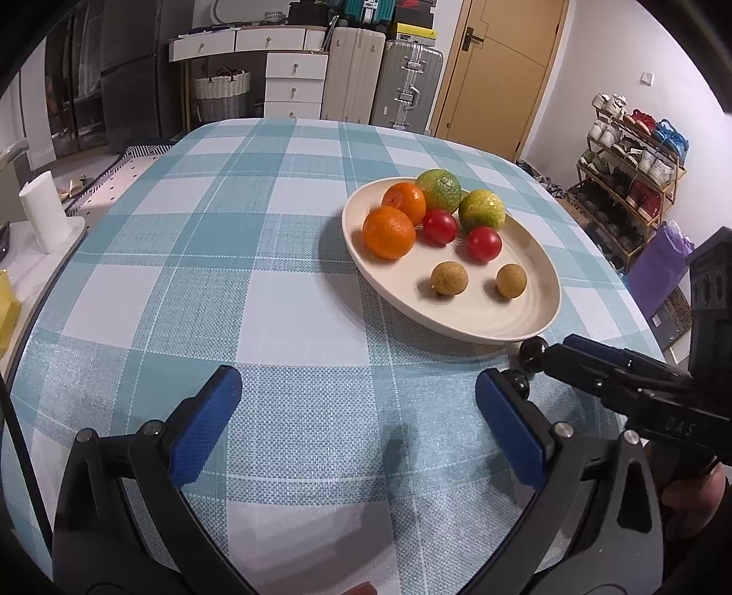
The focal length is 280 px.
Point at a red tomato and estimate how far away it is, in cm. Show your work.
Location: (440, 226)
Opposite edges: (424, 215), (455, 236)
Size in the image = √((455 − 424)² + (236 − 215)²) = 37 px
Physical size ≈ 3.6 cm
Distance from the camera = focal length × physical size / size in the image = 280 × 3.6 / 37 = 27.2 cm
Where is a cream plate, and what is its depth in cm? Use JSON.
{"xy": [476, 316], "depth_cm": 21.5}
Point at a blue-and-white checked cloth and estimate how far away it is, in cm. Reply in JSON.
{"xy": [357, 461], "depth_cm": 13.2}
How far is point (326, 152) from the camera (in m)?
0.40
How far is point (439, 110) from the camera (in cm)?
202.0
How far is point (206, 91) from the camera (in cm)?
132.6
